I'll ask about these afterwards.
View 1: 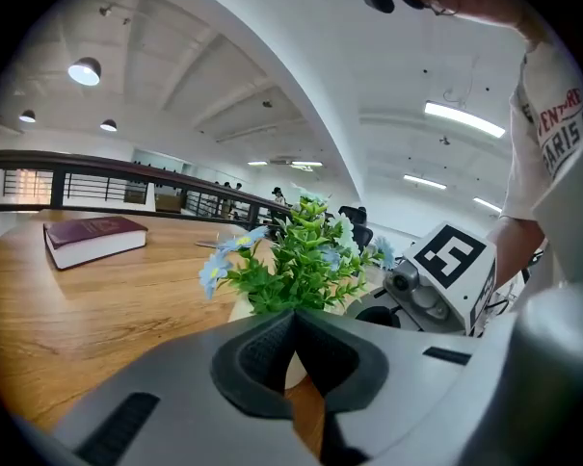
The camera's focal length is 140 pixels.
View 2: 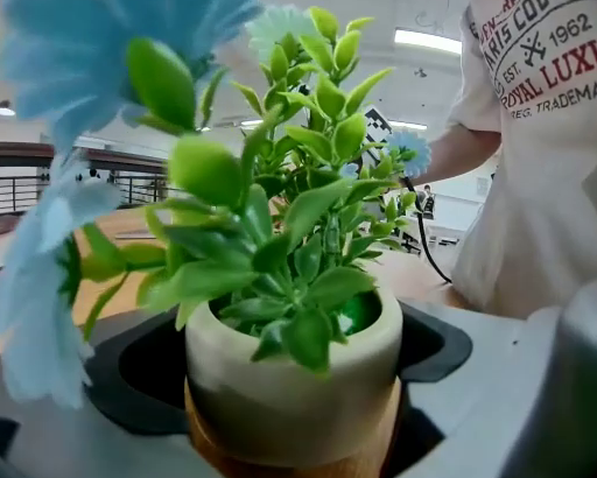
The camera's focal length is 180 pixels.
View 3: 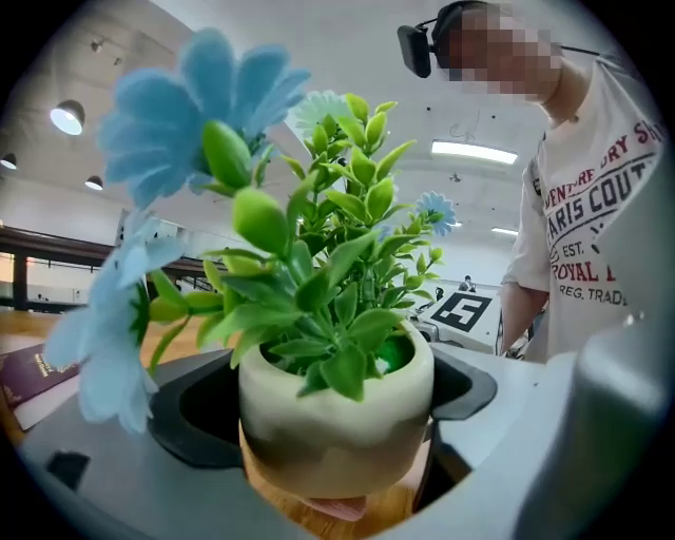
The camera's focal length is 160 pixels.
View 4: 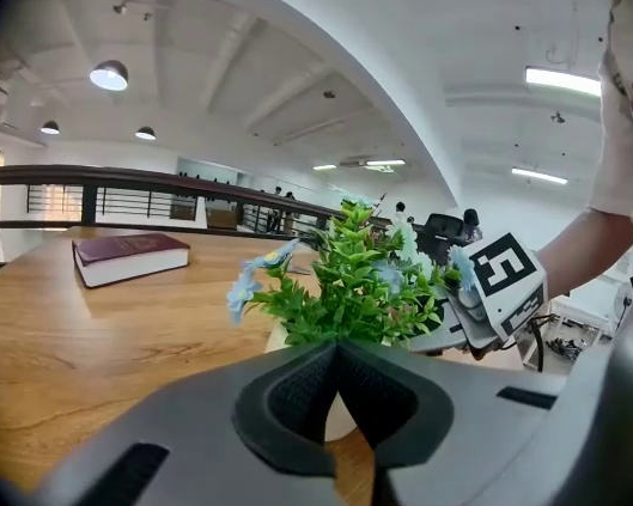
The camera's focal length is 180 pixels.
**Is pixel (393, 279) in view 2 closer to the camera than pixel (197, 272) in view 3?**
yes

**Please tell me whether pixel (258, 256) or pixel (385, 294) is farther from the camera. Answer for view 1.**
pixel (258, 256)

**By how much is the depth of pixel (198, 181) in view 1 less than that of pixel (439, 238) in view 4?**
15.4 inches

